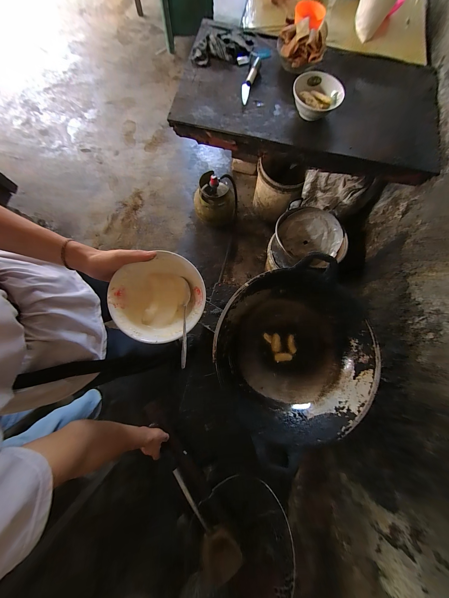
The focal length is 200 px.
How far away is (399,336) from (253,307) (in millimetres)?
545

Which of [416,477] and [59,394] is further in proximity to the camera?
[416,477]

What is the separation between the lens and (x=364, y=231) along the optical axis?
1.101 metres

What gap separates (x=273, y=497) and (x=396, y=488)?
0.373m

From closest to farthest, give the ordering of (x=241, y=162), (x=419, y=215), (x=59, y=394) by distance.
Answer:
(x=59, y=394), (x=419, y=215), (x=241, y=162)

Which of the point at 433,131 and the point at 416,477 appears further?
the point at 433,131

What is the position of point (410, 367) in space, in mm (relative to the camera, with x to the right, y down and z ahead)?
(584, 214, 638)

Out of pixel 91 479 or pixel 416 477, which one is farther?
pixel 91 479

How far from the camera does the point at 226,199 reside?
4.193 feet

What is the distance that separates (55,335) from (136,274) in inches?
7.74

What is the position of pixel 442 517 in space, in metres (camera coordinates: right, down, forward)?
(0.512, 0.515, 0.478)

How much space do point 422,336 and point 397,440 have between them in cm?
33.4

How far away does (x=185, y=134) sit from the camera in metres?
0.754

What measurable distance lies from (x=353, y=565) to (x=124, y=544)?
112.1 centimetres

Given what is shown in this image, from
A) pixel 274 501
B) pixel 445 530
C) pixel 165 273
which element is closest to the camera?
pixel 165 273

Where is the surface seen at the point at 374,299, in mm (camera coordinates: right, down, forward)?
(647, 1, 877)

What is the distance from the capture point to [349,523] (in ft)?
2.511

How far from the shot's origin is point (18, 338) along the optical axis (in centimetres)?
27.6

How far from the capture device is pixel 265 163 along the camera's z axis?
141.9 cm

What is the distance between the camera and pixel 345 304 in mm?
600

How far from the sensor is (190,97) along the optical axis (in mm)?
746

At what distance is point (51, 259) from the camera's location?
0.335m

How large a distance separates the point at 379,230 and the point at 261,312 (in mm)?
797
